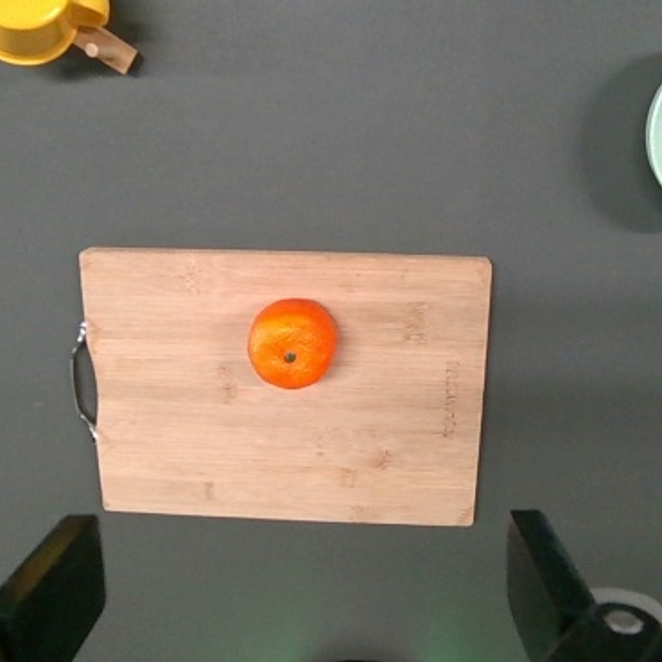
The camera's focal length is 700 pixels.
> Could you figure out which of the wooden cutting board and the orange is farther away?
The wooden cutting board.
> Please estimate how far the wooden cutting board at (372, 444) lies from the orange at (293, 341). Use metres.
0.136 meters.
> What would you say the width of the orange is? Use metres.
0.066 meters.
> Width across the wooden cutting board, please. Use metres.
0.323 meters.
